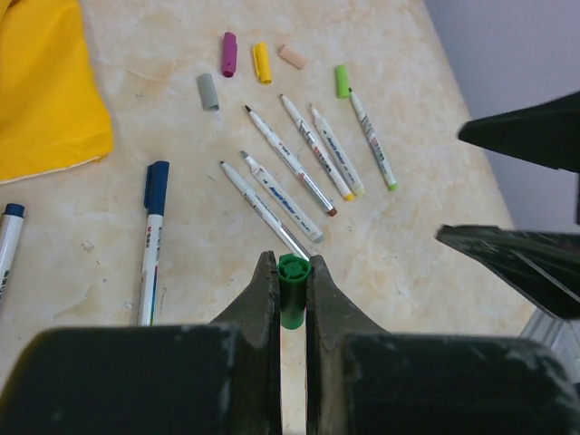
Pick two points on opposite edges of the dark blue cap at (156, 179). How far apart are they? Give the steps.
Real size ≈ 3.9 cm
Endpoints: (153, 213), (159, 161)
Apparent size = √((159 - 153)² + (213 - 161)²) = 52 px
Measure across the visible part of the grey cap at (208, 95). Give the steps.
Real size ≈ 3.2 cm
Endpoints: (204, 74), (211, 111)
Apparent size = √((211 - 204)² + (111 - 74)²) = 38 px
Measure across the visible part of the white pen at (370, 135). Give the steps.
Real size ≈ 13.4 cm
Endpoints: (349, 88), (394, 190)
Apparent size = √((394 - 349)² + (190 - 88)²) = 111 px
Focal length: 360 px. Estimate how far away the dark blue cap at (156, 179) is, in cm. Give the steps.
Depth = focal length × real size / apparent size = 360 × 3.9 / 52 = 27.0 cm
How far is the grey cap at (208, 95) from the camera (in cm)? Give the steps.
Depth = focal length × real size / apparent size = 360 × 3.2 / 38 = 30.3 cm
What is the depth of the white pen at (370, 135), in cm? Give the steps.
Depth = focal length × real size / apparent size = 360 × 13.4 / 111 = 43.5 cm
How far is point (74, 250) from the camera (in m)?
0.225
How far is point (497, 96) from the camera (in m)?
0.625
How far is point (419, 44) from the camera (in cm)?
57.0
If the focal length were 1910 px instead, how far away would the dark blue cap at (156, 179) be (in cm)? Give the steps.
Depth = focal length × real size / apparent size = 1910 × 3.9 / 52 = 143.2 cm
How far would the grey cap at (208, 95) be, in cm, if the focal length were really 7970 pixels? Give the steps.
Depth = focal length × real size / apparent size = 7970 × 3.2 / 38 = 671.2 cm
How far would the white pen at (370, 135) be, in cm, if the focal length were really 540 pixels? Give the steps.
Depth = focal length × real size / apparent size = 540 × 13.4 / 111 = 65.2 cm
